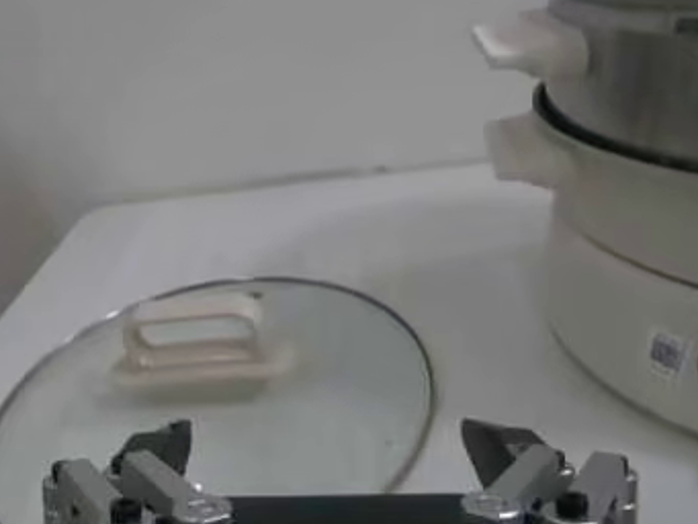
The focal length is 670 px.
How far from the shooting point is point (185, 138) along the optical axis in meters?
0.720

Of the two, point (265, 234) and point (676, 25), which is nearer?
point (676, 25)

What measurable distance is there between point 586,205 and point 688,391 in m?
0.103

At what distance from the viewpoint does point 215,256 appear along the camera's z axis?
605 millimetres

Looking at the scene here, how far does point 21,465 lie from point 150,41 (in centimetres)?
45.1

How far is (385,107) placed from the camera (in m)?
0.708

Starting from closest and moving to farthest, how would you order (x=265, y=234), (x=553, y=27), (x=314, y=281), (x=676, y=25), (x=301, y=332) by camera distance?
(x=676, y=25)
(x=553, y=27)
(x=301, y=332)
(x=314, y=281)
(x=265, y=234)

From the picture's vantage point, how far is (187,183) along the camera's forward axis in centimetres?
74.4

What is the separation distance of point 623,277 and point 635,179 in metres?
0.054

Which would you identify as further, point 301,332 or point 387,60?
point 387,60

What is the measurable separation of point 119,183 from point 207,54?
0.589ft

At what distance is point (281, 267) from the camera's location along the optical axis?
22.63 inches

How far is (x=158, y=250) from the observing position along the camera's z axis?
0.626 meters

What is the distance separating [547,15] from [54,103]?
539 mm

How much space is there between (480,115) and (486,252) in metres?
0.212

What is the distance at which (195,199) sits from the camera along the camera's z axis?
0.731m

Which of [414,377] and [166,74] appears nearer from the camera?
[414,377]

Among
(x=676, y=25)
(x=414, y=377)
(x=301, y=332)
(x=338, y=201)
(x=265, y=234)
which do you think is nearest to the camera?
(x=676, y=25)

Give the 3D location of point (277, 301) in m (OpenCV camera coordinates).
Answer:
(-0.057, 0.031, 0.518)

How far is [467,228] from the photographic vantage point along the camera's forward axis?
600 mm

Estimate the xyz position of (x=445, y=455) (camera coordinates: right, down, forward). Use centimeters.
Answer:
(5.1, 10.5, 36.7)

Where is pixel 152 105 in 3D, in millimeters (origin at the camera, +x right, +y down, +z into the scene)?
(-210, -166, 703)

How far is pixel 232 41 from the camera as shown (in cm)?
67.5
